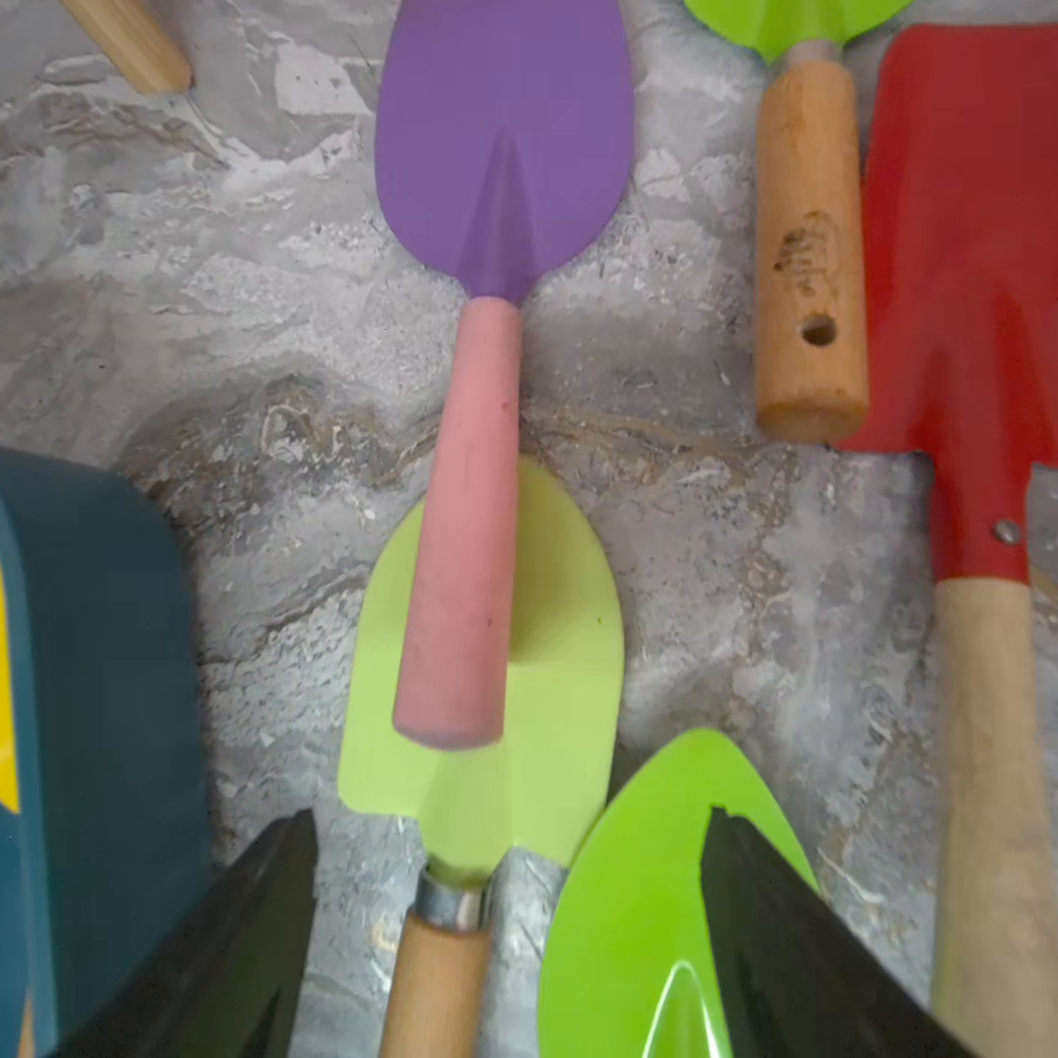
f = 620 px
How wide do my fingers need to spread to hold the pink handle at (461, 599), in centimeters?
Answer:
about 2.2 cm
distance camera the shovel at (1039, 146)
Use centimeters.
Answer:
about 13.8 cm
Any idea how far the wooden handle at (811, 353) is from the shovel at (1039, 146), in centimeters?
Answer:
about 7.5 cm
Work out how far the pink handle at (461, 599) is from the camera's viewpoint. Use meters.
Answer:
about 0.140 m
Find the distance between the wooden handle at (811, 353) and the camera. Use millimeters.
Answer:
about 126 mm
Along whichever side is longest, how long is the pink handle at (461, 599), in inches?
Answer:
about 4.1 in
